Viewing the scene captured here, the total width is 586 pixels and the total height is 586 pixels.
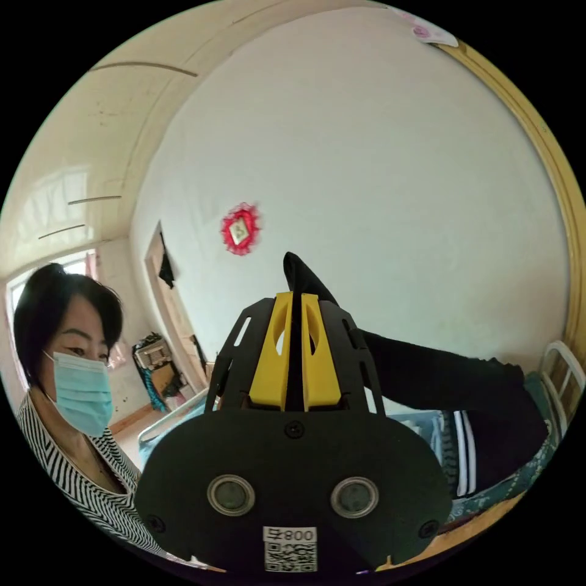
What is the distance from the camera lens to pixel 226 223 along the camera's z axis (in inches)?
30.60

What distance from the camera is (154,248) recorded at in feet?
5.529

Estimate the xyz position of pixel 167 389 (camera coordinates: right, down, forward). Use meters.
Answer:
(-2.028, 1.417, 2.032)

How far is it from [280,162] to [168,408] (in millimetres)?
3356

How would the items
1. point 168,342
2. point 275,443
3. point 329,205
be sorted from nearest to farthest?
point 275,443 < point 329,205 < point 168,342

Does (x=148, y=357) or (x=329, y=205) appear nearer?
(x=329, y=205)

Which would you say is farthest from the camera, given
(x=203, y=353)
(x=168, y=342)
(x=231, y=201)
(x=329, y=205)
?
(x=168, y=342)

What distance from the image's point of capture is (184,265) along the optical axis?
1.133 meters

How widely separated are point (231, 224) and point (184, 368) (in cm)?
217.8

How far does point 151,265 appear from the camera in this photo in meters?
1.859

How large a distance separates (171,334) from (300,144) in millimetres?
2487

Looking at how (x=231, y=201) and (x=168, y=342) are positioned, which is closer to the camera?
(x=231, y=201)

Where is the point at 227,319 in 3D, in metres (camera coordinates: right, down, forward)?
(-0.425, 0.126, 1.006)

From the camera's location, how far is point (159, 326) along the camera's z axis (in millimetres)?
2088

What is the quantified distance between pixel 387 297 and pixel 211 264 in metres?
0.925

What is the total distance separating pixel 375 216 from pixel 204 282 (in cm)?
102.8

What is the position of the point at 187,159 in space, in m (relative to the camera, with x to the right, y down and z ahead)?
(-0.752, -0.963, 0.810)

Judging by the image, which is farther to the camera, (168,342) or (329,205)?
(168,342)

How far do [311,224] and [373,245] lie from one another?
0.230 metres

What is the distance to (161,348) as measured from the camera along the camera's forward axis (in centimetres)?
202.2

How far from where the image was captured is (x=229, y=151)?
633 mm

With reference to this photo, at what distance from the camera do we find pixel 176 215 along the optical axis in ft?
3.364

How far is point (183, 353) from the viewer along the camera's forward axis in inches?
78.87
